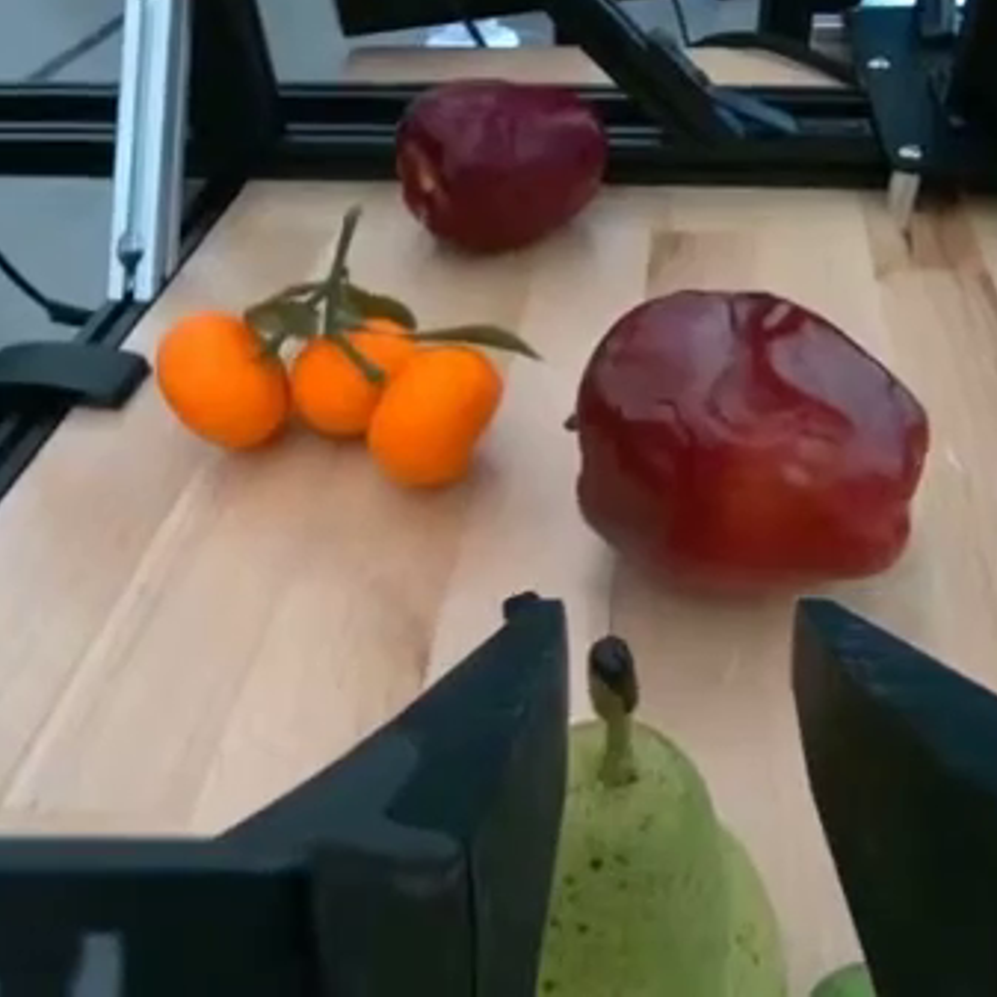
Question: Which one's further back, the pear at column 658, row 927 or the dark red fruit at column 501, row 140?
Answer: The dark red fruit

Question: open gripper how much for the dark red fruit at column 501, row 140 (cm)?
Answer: 8 cm

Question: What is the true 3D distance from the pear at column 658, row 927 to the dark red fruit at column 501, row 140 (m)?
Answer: 0.32 m

